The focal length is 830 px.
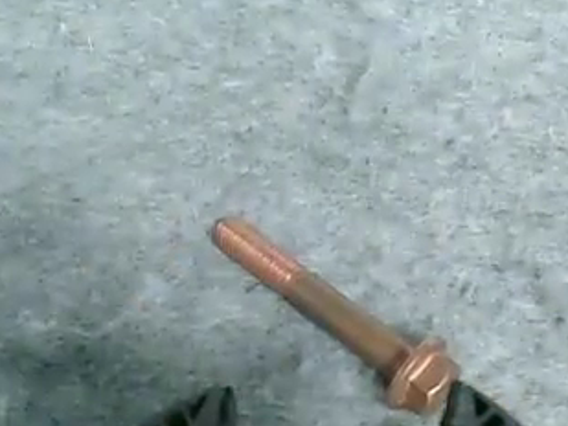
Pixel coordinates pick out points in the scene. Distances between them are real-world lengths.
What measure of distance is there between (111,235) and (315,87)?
79 mm

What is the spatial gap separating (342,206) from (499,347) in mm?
57

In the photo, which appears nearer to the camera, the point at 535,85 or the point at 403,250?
the point at 403,250

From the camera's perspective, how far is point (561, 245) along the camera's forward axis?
0.726 feet

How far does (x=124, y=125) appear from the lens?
247 mm

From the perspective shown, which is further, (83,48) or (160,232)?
(83,48)

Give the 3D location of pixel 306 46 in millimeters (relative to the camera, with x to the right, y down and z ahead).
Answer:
(7, -53, 266)

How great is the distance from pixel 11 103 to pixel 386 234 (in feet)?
0.392

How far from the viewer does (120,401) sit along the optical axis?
196 mm

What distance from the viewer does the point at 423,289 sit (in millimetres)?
213

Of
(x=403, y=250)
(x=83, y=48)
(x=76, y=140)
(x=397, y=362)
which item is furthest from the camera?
(x=83, y=48)

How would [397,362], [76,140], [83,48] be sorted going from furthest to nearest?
1. [83,48]
2. [76,140]
3. [397,362]

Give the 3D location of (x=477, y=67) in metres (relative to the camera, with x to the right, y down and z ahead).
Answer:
(0.060, -0.046, 0.260)

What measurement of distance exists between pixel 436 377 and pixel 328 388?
2.7cm

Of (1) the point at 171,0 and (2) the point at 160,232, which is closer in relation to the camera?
(2) the point at 160,232

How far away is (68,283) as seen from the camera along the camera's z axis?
8.49 inches

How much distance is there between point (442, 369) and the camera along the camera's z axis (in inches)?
7.31

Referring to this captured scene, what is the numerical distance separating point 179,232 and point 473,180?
84 mm

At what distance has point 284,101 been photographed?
25.2 cm

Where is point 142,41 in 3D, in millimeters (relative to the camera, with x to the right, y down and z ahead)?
(-45, -55, 268)

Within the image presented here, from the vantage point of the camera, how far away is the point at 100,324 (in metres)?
0.208

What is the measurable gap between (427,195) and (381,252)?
24 millimetres

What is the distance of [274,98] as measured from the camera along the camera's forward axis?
253 millimetres
